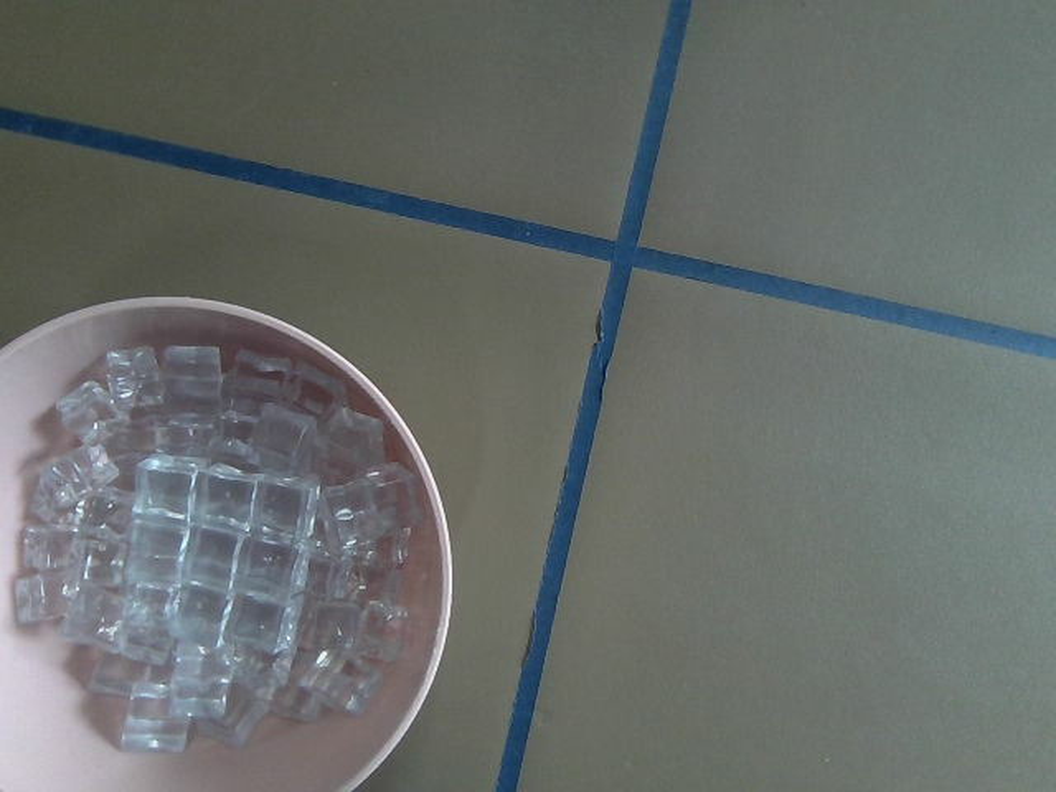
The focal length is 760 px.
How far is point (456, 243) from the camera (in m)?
0.367
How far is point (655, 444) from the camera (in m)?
0.372
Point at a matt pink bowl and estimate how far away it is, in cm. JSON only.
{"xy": [56, 733], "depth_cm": 30.8}
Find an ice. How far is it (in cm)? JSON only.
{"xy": [134, 375], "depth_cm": 31.3}
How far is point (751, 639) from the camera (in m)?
0.376
